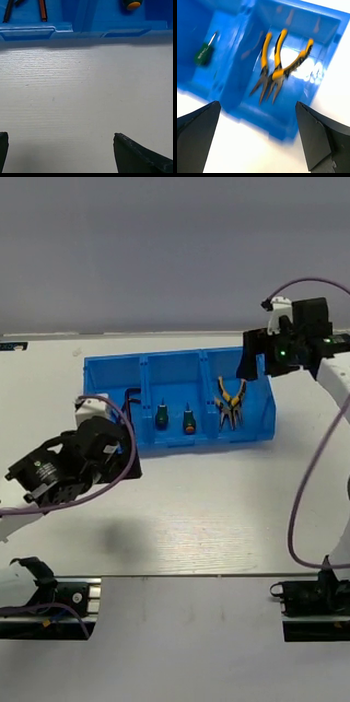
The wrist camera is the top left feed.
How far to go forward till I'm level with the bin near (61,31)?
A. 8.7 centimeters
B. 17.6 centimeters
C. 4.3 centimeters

B. 17.6 centimeters

